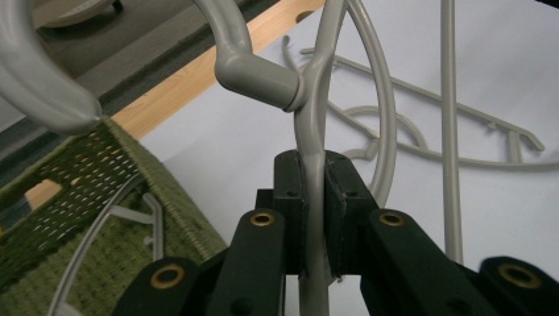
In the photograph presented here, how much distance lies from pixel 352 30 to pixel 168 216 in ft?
1.332

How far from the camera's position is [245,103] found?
428 mm

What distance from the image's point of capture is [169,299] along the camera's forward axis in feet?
0.173

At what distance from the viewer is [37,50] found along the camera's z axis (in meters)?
0.096

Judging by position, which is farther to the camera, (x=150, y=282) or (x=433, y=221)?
(x=433, y=221)

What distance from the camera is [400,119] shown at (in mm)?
381

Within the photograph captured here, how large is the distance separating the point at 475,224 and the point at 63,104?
1.233ft

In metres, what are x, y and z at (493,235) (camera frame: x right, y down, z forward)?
(0.234, 0.085, 0.307)

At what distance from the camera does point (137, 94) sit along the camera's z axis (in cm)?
128.7

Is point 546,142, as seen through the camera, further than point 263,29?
No

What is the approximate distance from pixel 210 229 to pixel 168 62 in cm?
125.1

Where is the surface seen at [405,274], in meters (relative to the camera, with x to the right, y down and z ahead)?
(0.024, 0.023, 0.054)

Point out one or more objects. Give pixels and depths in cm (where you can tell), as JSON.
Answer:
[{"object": "lifted hanger", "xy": [314, 150]}, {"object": "rough basket", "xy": [99, 178], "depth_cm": 34.0}]

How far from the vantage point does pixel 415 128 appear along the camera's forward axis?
369mm

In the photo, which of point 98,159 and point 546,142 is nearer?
point 98,159

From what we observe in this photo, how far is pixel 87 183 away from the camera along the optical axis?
0.333 meters

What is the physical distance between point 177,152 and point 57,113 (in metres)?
0.313

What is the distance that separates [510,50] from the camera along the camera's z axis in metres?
0.421
